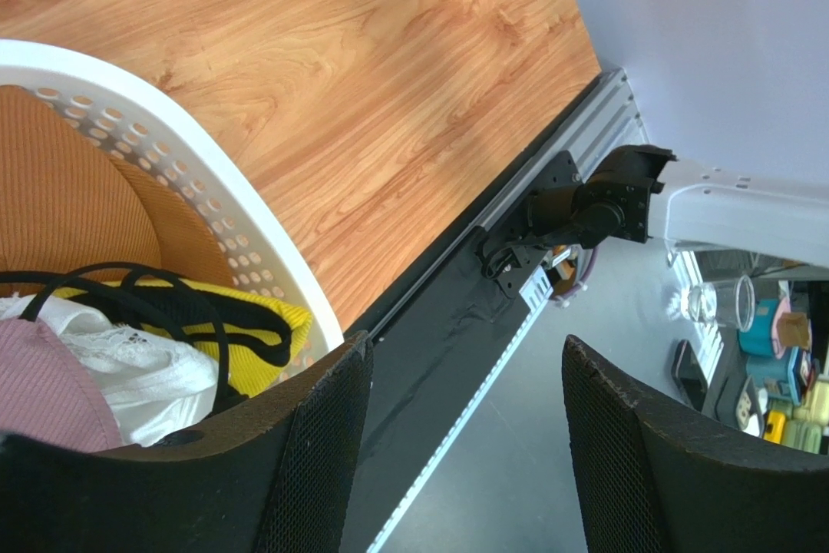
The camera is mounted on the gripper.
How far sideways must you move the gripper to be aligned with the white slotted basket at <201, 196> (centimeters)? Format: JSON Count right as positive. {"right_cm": -13.9}
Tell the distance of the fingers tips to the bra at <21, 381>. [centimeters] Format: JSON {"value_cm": 15.6}
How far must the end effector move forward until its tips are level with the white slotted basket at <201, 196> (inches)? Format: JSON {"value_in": 4.6}
